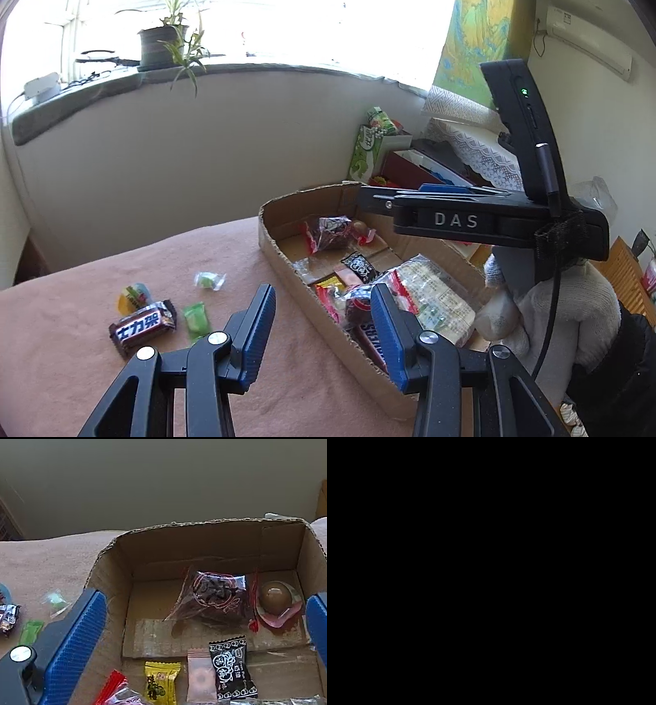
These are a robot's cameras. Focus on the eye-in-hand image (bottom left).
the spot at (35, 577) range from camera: 33cm
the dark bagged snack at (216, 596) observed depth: 22cm
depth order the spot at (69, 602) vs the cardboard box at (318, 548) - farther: The spot at (69, 602)
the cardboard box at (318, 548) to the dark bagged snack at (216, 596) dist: 8cm
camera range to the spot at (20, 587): 32cm
